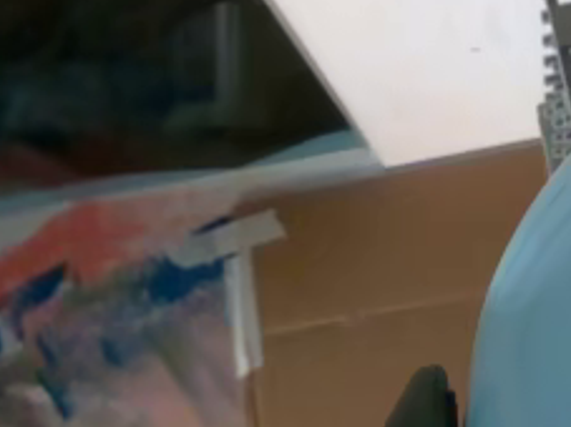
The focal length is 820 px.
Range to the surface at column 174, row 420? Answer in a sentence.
The estimated depth of the surface at column 174, row 420 from the camera is 137 cm.
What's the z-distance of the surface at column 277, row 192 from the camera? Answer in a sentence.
The camera sees the surface at column 277, row 192 at a depth of 135 cm.
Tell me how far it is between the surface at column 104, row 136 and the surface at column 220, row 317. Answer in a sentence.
Between the surface at column 104, row 136 and the surface at column 220, row 317, the distance is 34 cm.
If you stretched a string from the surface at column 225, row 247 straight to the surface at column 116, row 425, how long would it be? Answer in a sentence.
The Euclidean distance from the surface at column 225, row 247 to the surface at column 116, row 425 measures 32 cm.
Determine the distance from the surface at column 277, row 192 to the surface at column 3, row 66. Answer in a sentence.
A straight line from the surface at column 277, row 192 to the surface at column 3, row 66 would be 43 cm long.
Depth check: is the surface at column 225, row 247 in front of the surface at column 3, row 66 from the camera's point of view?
No
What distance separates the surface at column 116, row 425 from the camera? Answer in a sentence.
The distance from the camera to the surface at column 116, row 425 is 140 cm.
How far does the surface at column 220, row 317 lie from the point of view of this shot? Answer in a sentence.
From the viewpoint of this photo, the surface at column 220, row 317 is 137 cm away.
